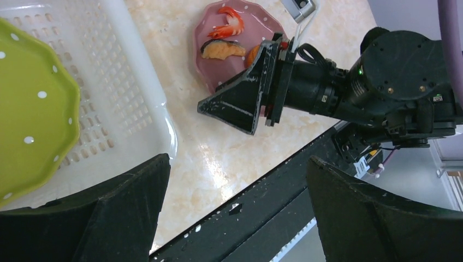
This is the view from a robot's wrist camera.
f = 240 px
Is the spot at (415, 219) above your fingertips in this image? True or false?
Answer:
False.
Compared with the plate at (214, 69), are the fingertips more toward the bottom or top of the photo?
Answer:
The fingertips are closer to the bottom edge than the plate at (214, 69).
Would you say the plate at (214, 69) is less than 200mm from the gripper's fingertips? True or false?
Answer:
False.
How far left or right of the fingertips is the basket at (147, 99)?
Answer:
Something like 8.1cm left.
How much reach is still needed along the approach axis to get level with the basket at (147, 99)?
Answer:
Still 8.1cm.
